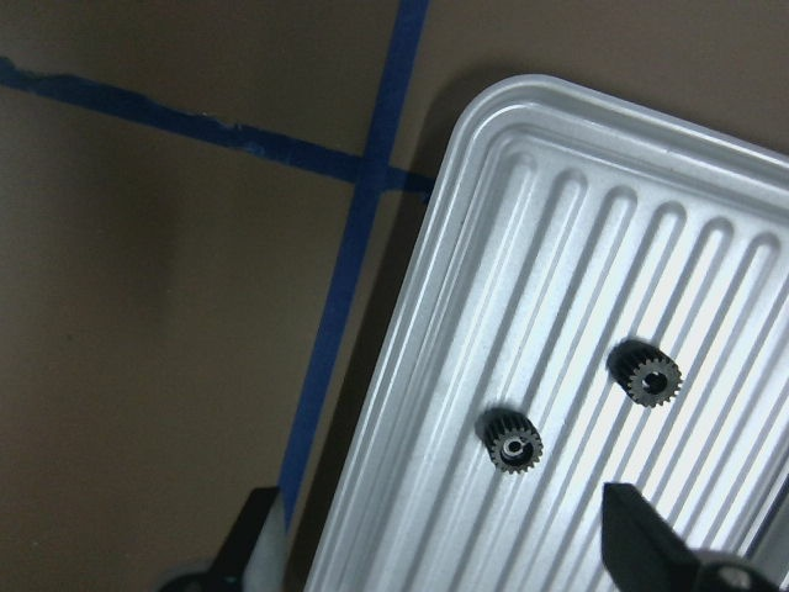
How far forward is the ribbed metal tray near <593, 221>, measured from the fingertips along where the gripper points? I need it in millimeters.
66 mm or so.
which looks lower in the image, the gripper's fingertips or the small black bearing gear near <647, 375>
The gripper's fingertips are lower in the image.
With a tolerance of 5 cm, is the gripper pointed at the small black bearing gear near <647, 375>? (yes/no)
no
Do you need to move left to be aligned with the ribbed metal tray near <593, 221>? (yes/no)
no
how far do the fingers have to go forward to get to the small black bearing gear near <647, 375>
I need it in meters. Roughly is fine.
Around 0.07 m to go.
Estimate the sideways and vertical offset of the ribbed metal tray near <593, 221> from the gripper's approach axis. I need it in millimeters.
Move the gripper 62 mm right and 79 mm up.
